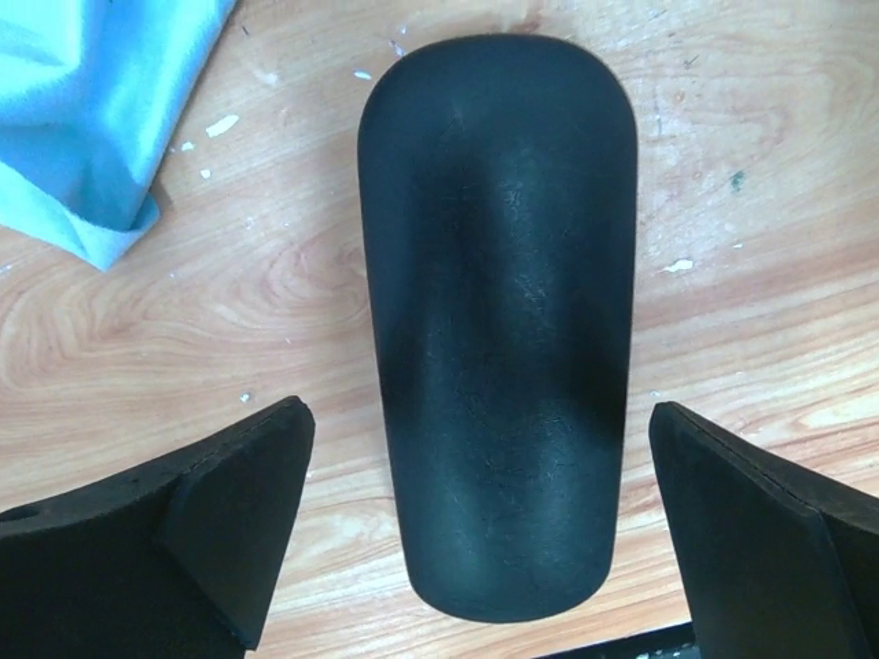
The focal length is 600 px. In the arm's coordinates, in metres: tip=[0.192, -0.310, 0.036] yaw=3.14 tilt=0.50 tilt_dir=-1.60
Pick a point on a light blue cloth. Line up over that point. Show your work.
Light blue cloth: at (52, 81)
Going straight down, the gripper lands at: (478, 409)
Error right in the picture ~ -0.092 m
Error up in the picture ~ 0.075 m
Picture right, in the arm's axes = (cos(yaw), sin(yaw)) = (cos(3.14), sin(3.14)) = (-1.000, 0.002)
Picture up, in the arm's axes = (-sin(yaw), cos(yaw)) = (-0.002, -1.000)
Move = error right * picture right + error up * picture up = -0.092 * (-1.000, 0.002) + 0.075 * (-0.002, -1.000) = (0.092, -0.075) m
Goal = tip + move = (0.192, -0.310) + (0.092, -0.075) = (0.284, -0.385) m
Distance to move = sqrt(0.092**2 + (-0.075)**2) = 0.119 m
Lined up already (within 0.02 m)? 0.119 >= 0.02, so no
